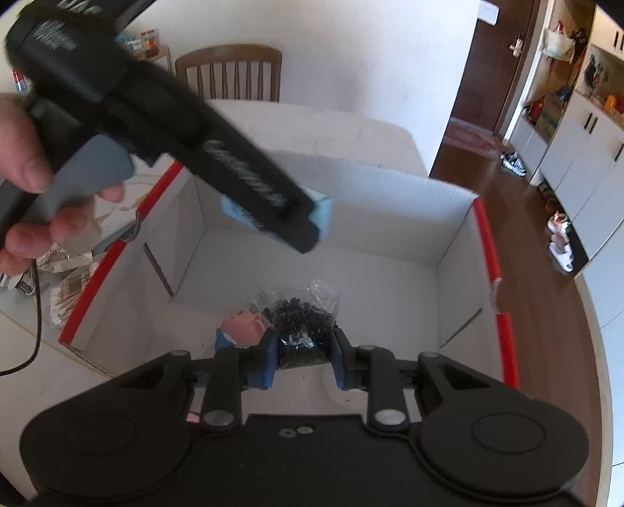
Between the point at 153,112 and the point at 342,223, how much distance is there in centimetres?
21.7

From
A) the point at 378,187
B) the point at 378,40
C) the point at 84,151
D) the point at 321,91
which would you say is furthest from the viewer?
the point at 321,91

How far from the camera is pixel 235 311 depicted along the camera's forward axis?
242 mm

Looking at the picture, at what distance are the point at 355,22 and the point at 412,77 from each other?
0.306m

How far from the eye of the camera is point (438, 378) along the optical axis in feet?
0.226

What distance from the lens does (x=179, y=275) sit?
258 mm

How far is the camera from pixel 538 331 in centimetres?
98.9

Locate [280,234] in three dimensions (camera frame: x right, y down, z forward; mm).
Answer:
(-7, -8, 90)

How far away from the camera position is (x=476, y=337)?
16.5 cm

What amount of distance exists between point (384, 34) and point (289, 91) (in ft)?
1.521

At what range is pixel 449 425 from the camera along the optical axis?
0.156 ft

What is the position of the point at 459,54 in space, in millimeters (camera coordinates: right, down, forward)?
(587, -762, 752)

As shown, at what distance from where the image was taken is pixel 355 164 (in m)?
0.218

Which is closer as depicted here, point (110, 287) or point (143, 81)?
point (143, 81)

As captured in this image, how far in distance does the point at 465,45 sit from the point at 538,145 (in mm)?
1457

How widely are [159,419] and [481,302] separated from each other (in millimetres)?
193

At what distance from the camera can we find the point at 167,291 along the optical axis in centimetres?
24.4

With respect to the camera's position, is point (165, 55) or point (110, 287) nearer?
point (110, 287)

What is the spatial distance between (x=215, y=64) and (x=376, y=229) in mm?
1092

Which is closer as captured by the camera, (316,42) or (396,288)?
(396,288)

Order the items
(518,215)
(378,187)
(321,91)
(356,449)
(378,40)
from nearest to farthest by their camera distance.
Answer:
1. (356,449)
2. (378,187)
3. (378,40)
4. (321,91)
5. (518,215)

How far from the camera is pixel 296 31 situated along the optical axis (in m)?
0.845

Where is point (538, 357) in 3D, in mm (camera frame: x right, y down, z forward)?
(1060, 443, 912)
